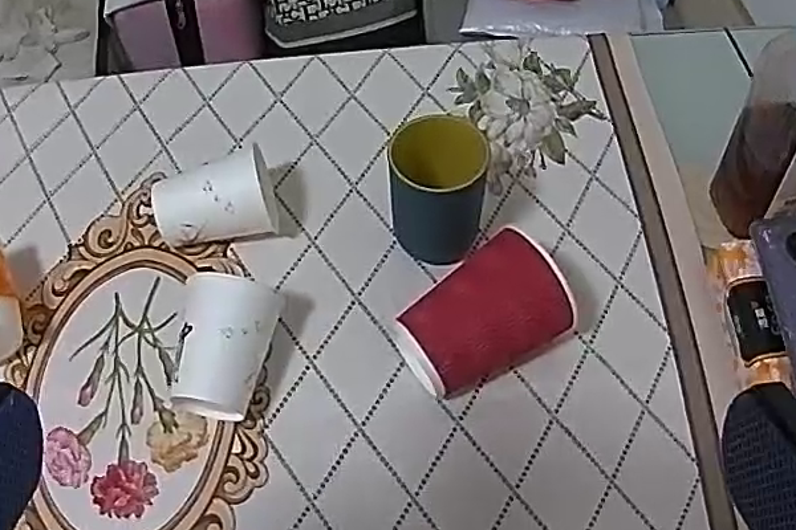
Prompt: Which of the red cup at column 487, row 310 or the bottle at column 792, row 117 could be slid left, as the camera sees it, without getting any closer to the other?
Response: the red cup

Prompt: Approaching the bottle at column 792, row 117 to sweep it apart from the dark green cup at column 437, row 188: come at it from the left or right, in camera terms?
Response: left

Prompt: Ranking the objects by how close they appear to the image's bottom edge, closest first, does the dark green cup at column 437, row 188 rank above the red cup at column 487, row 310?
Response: no

